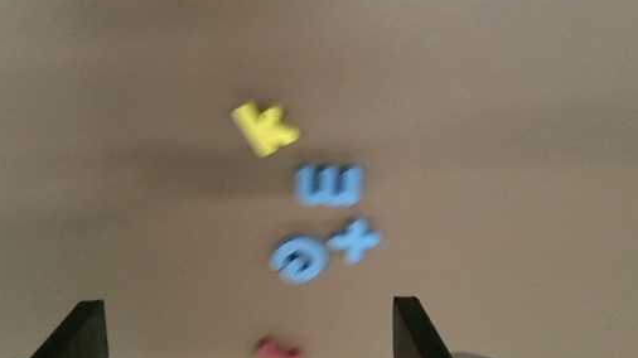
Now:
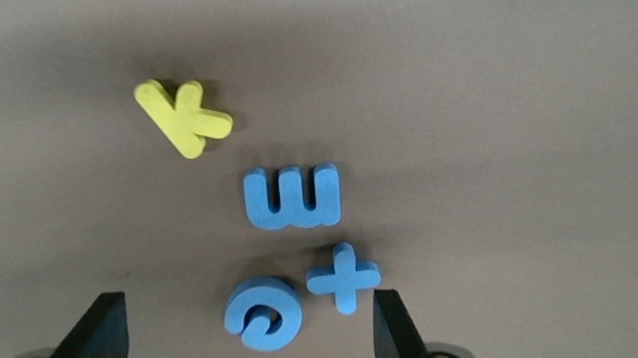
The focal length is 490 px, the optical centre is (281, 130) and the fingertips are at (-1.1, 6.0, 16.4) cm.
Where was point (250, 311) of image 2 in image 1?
[288, 256]
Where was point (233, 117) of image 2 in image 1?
[295, 131]
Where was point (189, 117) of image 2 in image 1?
[267, 130]
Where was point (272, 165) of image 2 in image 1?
[319, 162]
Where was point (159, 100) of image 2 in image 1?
[247, 118]
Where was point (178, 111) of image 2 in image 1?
[260, 125]
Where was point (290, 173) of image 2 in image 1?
[329, 169]
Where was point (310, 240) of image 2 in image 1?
[335, 213]
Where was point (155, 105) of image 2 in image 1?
[244, 121]
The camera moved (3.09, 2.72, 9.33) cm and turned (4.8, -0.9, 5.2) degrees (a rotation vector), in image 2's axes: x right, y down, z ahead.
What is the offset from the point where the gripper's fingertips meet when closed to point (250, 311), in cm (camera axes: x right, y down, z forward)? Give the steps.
In image 1: (288, 256)
Lens distortion: small
Corrected for the turn = (288, 256) rotated by (-4.8, 0.9, -5.2) degrees = (310, 299)
Disparity in x = 310 - 250 = 60 px
Pixels from centre = 310 - 281 = 29 px
Depth = (focal length * move right - pixels from centre * move ahead) / disparity = (490 * 3.09 - 29 * 9.33) / 60 = (1514.1 - 270.57) / 60 = 1243.53 / 60 = 20.7 cm
Right of the camera = (x - centre x) * depth / focal length = (250 - 281) * 20.7 / 490 = -1.3 cm
Down from the camera = (y - centre y) * depth / focal length = (311 - 130) * 20.7 / 490 = 7.6 cm
From the fingertips = (right, down, depth) - fingertips = (-1.3, 7.6, 20.7) - (-1.1, 6.0, 16.4) = (-0.2, 1.6, 4.3) cm
If I closed now, would that point be between the fingertips? no
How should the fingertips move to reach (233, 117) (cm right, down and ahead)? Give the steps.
In image 1: (295, 131)
Lens distortion: small
Corrected for the turn = (295, 131) rotated by (-4.8, 0.9, -5.2) degrees = (305, 170)
Disparity in x = 305 - 233 = 72 px
Pixels from centre = 305 - 281 = 24 px
Depth = (focal length * move right - pixels from centre * move ahead) / disparity = (490 * 3.09 - 24 * 9.33) / 72 = (1514.1 - 223.92) / 72 = 1290.18 / 72 = 17.9 cm
Right of the camera = (x - centre x) * depth / focal length = (233 - 281) * 17.9 / 490 = -1.8 cm
Down from the camera = (y - centre y) * depth / focal length = (117 - 130) * 17.9 / 490 = -0.5 cm
From the fingertips = (right, down, depth) - fingertips = (-1.8, -0.5, 17.9) - (-1.1, 6.0, 16.4) = (-0.7, -6.5, 1.5) cm
If I closed now, would that point be between the fingertips? no
